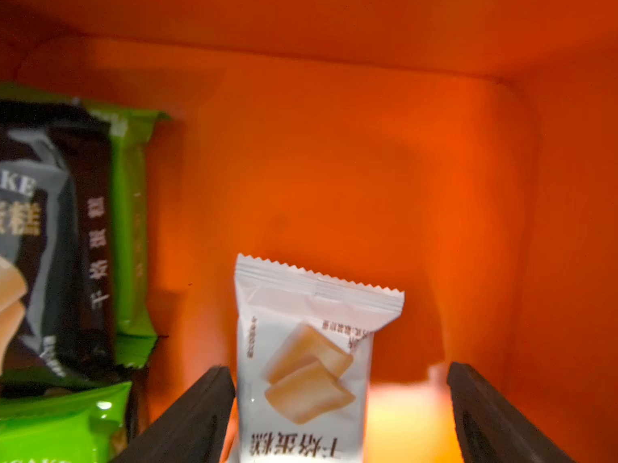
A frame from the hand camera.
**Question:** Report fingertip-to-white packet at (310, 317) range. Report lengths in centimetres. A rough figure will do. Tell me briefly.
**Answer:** Distance is 3 cm.

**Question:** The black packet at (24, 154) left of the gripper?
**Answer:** Yes.

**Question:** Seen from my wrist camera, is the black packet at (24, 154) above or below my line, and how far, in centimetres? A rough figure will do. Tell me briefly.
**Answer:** Just 7 cm up.

